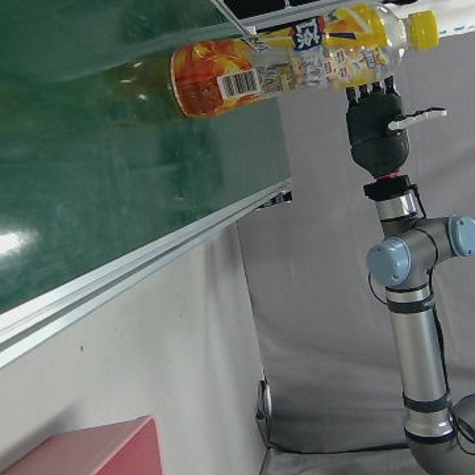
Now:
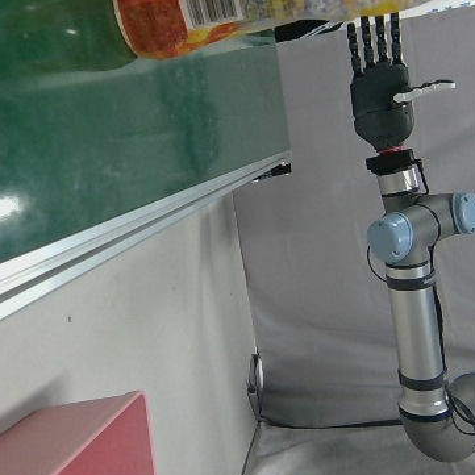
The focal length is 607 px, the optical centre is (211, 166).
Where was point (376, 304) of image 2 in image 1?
[380, 327]
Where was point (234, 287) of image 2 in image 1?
[240, 314]
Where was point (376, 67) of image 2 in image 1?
[371, 97]
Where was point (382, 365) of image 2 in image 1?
[387, 387]
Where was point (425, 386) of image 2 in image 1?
[429, 407]
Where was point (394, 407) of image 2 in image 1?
[401, 429]
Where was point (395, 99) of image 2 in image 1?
[389, 127]
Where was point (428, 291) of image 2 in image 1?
[428, 313]
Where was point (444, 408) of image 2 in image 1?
[448, 429]
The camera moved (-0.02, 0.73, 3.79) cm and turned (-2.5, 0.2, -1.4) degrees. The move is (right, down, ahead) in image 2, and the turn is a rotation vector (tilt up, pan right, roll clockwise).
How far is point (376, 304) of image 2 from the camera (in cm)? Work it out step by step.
Same point in image 1: (380, 327)
Lens distortion: small
Without the rotation = (380, 327) rotated by (2.5, -0.2, 1.4) degrees = (372, 303)
Shift in x = 372 - 376 = -4 px, too small to triangulate
Depth ≈ 153.2 cm
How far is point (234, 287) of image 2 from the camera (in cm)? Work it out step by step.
Same point in image 1: (240, 314)
Lens distortion: small
Without the rotation = (240, 314) rotated by (2.5, -0.2, 1.4) degrees = (234, 287)
Shift in x = 234 - 234 = 0 px, too small to triangulate
Depth ≈ 147.6 cm
